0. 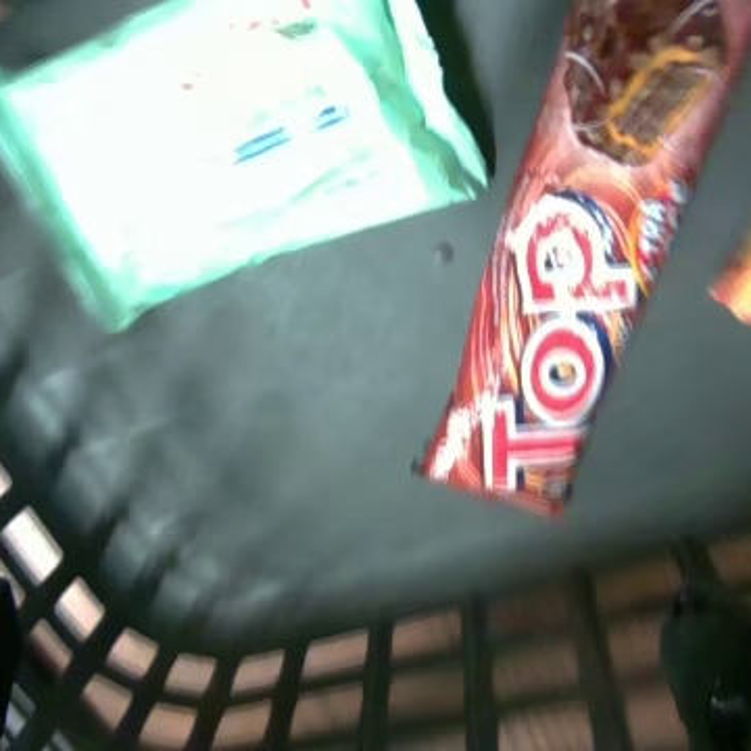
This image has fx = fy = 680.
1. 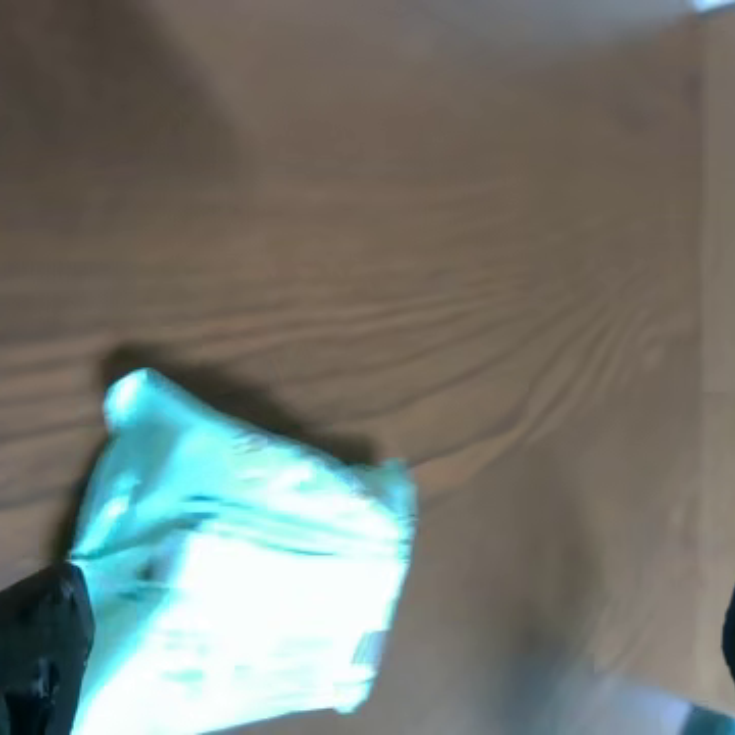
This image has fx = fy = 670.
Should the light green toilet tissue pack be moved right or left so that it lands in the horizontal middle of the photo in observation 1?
right
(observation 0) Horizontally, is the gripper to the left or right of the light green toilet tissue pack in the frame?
right
